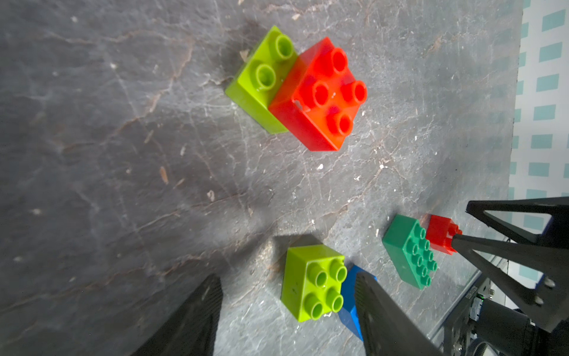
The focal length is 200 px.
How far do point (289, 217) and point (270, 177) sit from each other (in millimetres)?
28

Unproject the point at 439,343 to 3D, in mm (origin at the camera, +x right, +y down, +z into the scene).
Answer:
(219, 227, 282)

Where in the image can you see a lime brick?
(261, 80)

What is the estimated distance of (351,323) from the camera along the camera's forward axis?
0.465ft

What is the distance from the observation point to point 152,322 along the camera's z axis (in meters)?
0.086

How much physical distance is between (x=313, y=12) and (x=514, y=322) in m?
0.458

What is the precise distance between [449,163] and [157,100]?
31.7cm

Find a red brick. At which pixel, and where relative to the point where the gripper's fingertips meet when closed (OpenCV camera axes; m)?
[317, 92], offset (0.012, -0.080, -0.018)

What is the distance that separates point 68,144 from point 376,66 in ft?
0.617

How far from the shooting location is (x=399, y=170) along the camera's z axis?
19.0 cm

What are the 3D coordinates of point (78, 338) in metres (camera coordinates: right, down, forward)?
(-0.077, 0.057, 0.074)

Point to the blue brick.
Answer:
(349, 296)

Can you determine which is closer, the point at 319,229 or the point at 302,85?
the point at 302,85

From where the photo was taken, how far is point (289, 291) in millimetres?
117

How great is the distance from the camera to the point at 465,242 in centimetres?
20.0

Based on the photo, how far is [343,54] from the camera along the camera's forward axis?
0.260 ft

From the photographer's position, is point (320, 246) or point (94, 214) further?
point (320, 246)

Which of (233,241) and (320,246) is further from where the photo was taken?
(320,246)

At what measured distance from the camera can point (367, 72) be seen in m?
0.154

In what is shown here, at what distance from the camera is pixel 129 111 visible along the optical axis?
0.253 feet
